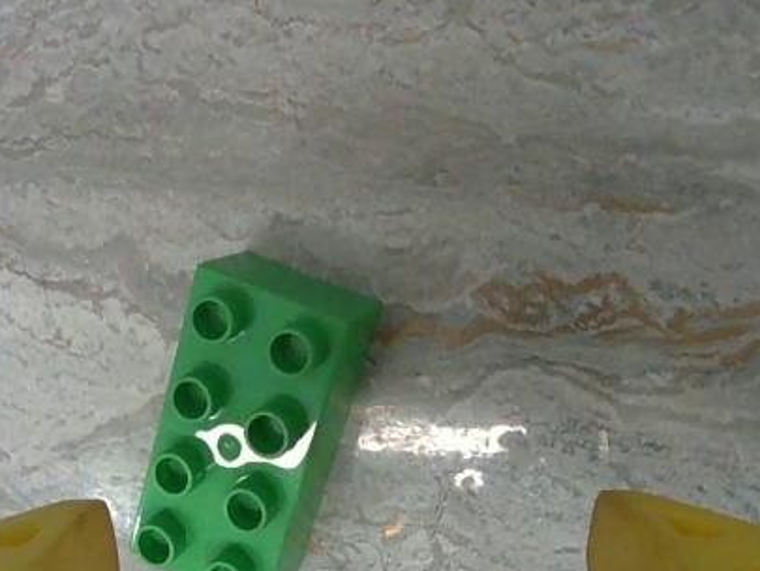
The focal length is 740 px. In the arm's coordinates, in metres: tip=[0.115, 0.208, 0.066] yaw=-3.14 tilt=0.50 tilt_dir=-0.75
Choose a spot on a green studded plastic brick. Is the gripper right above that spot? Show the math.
Green studded plastic brick: pixel (274, 339)
Spot straight below the gripper: (454, 410)
Offset right in the image ~ -0.025 m
Offset up in the image ~ 0.018 m
Image right, in the arm's axes = (cos(yaw), sin(yaw)) = (cos(-3.14), sin(-3.14)) = (-1.000, -0.002)
Image up, in the arm's axes = (-sin(yaw), cos(yaw)) = (0.002, -1.000)
Move = offset right * image right + offset up * image up = -0.025 * (-1.000, -0.002) + 0.018 * (0.002, -1.000) = (0.025, -0.018) m
Target = tip + move = (0.115, 0.208) + (0.025, -0.018) = (0.140, 0.190) m
Length of the move = sqrt(0.025**2 + (-0.018)**2) = 0.031 m
Lined up (within 0.02 m)? 0.031 >= 0.02, so no
